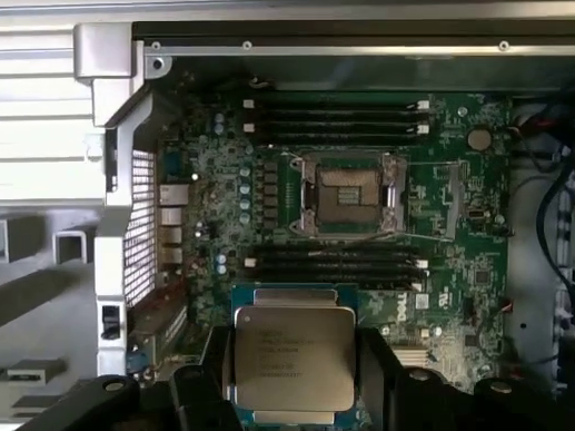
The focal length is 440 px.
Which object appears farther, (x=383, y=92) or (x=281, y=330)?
(x=383, y=92)

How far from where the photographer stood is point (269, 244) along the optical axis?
0.394 meters

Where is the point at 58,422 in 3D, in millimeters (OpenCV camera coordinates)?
(-44, 40, 82)

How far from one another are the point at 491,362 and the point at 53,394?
0.413 m

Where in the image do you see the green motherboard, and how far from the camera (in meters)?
(452, 265), 0.403 meters

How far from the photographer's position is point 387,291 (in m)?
0.402

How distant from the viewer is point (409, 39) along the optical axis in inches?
9.31

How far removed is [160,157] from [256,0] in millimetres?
174

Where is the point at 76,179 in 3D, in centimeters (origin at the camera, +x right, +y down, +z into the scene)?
(-20.1, -3.4, 40.2)

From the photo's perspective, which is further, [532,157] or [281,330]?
[532,157]

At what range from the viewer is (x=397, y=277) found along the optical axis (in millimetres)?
397

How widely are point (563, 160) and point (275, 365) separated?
15.06 inches

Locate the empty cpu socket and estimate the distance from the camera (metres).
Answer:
(346, 194), 0.391 metres

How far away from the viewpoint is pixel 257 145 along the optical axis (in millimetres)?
387

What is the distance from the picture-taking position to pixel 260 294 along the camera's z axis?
0.484 ft

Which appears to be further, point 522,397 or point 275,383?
point 275,383

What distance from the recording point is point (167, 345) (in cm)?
32.2

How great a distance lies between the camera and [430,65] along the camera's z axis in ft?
0.996

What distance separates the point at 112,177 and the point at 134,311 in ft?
0.278
